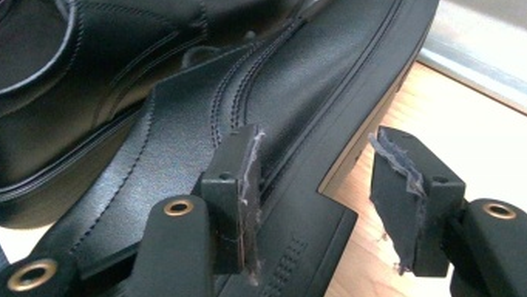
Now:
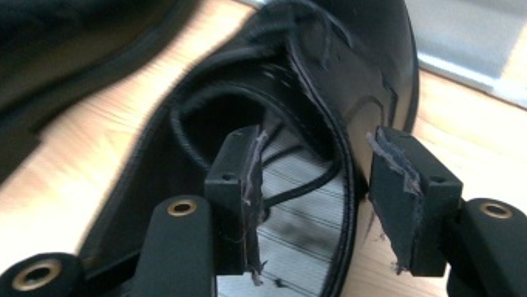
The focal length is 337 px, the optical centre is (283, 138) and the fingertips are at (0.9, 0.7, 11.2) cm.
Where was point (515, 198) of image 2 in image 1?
out of view
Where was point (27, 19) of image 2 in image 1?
[166, 28]
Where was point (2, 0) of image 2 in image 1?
[151, 9]
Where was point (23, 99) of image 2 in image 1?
[142, 102]
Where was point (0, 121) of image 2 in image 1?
[113, 120]
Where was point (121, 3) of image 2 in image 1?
[244, 18]
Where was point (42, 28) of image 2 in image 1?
[176, 37]
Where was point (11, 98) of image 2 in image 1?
[134, 99]
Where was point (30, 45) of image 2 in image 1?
[163, 53]
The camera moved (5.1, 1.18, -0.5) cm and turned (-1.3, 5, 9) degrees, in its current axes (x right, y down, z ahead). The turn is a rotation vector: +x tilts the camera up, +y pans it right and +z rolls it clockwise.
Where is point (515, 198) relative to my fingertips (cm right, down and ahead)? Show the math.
In image 1: out of view, so can't triangulate
Depth ≈ 18.0 cm
Right of the camera = (x - centre x) * depth / focal length = (515 - 283) * 18.0 / 337 = 12.4 cm
Down from the camera = (y - centre y) * depth / focal length = (198 - 138) * 18.0 / 337 = 3.2 cm
Offset = (right, down, depth) - fingertips = (12.4, 3.2, 18.0) - (0.9, 0.7, 11.2) = (11.5, 2.5, 6.8) cm
Is that point where the fingertips would close? no
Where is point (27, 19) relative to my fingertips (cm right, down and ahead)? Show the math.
In image 1: (166, 28)
Lens distortion: small
Without the rotation = (166, 28) rotated by (1.3, -5, -9) degrees = (114, 38)
Parallax in x = 114 - 27 = 87 px
Pixels from centre = 114 - 283 = -169 px
Depth = (focal length * move right - pixels from centre * move ahead) / parallax = (337 * 5.1 - (-169) * (-0.5)) / 87 = (1718.7 - 84.5) / 87 = 1634.2 / 87 = 18.8 cm
Right of the camera ≈ -14.5 cm
Down from the camera ≈ -6.8 cm
Offset = (right, down, depth) - fingertips = (-14.5, -6.8, 18.8) - (0.9, 0.7, 11.2) = (-15.4, -7.5, 7.6) cm
Is that point where the fingertips would close? no
